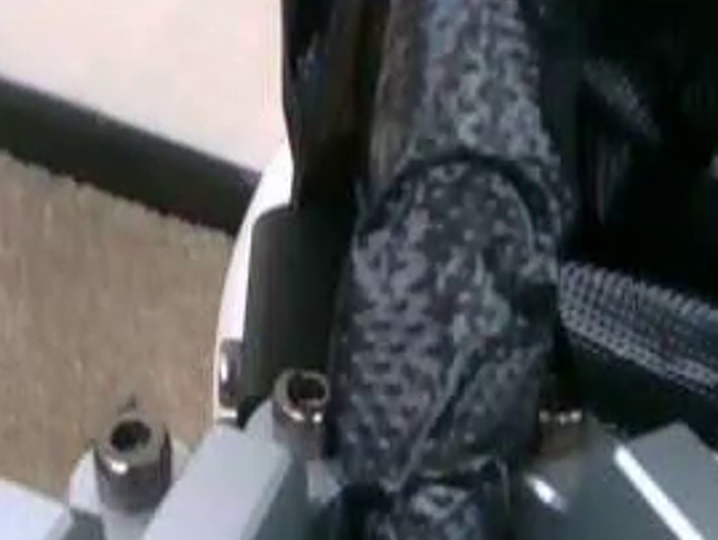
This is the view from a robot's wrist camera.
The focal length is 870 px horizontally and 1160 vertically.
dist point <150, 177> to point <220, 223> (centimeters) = 5.9
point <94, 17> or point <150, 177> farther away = point <150, 177>
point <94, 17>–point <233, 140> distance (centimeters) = 11.3
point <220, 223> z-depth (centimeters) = 58.7
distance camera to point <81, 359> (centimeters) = 51.0
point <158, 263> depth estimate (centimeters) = 56.0
